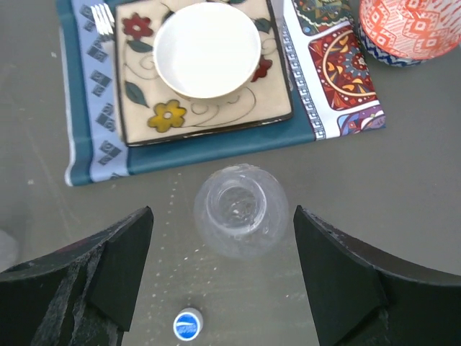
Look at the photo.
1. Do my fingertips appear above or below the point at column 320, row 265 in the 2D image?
Above
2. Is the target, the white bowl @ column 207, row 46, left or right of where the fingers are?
Left
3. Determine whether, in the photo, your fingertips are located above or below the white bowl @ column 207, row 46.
Below
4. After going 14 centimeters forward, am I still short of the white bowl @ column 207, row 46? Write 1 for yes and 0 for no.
1
